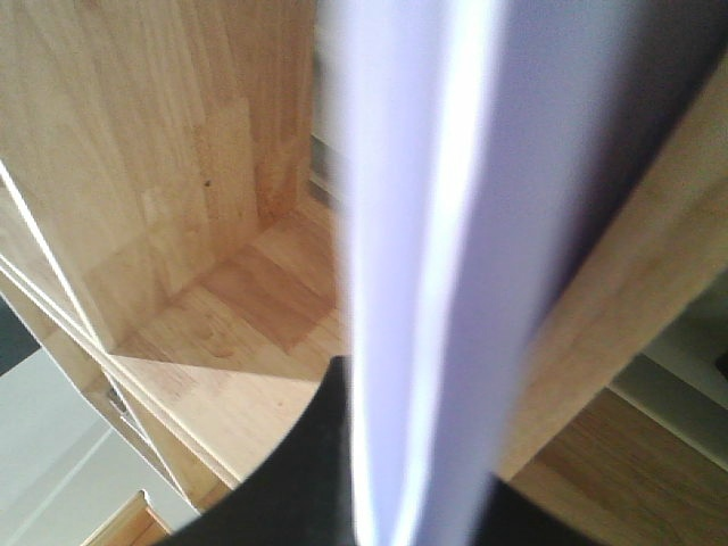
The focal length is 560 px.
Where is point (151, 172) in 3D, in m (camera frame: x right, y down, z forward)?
(-0.162, -0.063, 0.434)

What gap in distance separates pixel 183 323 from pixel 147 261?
3.67 inches

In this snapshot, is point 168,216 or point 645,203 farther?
point 168,216

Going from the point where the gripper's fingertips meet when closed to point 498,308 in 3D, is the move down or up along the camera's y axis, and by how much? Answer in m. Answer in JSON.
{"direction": "up", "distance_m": 0.024}

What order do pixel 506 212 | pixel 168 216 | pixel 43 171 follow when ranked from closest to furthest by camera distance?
pixel 506 212, pixel 43 171, pixel 168 216

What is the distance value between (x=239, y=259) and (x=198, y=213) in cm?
10.0

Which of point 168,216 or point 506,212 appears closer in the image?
point 506,212

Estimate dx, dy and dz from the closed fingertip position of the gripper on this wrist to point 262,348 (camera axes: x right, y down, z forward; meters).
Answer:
(-0.103, 0.065, 0.454)

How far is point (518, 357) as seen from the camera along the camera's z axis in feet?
0.563

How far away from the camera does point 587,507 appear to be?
1.686 feet

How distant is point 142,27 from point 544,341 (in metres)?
0.313

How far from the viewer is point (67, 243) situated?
0.415m

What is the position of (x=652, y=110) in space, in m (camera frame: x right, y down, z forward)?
(0.057, -0.029, 0.114)

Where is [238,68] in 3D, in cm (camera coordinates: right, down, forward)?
(-9.6, -14.3, 43.6)

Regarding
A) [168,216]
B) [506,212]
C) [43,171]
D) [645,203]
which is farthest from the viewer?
[168,216]

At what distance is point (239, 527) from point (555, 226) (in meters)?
0.112

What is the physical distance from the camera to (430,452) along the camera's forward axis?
0.265ft

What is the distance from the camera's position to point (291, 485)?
0.072 meters

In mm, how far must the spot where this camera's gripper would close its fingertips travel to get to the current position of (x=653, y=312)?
67

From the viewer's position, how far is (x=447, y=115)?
0.204ft

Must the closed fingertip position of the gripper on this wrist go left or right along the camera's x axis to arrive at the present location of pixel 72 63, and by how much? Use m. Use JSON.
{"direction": "left", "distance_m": 0.168}

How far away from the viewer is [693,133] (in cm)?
10.7

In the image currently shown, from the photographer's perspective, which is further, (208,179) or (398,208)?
(208,179)

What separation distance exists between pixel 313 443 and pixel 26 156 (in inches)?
13.13

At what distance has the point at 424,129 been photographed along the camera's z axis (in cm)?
6.8

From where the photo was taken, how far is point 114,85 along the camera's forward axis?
1.181 feet

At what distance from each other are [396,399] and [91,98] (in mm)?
333
